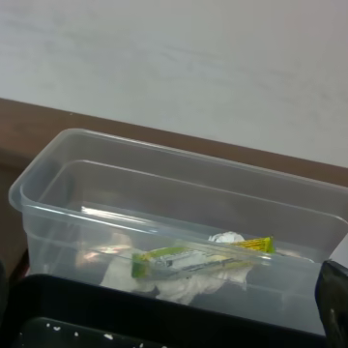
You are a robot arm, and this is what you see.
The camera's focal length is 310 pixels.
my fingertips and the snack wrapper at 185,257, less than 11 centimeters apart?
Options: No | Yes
No
